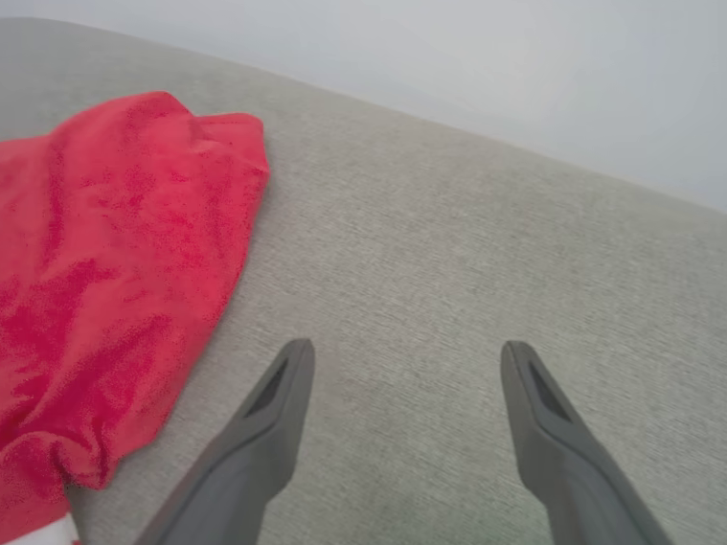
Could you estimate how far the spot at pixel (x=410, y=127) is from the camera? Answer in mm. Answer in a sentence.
Its depth is about 379 mm.
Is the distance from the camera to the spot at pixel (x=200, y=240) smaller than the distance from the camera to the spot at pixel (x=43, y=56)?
yep
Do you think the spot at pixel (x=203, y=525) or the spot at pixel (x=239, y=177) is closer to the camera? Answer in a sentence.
The spot at pixel (x=203, y=525) is closest.
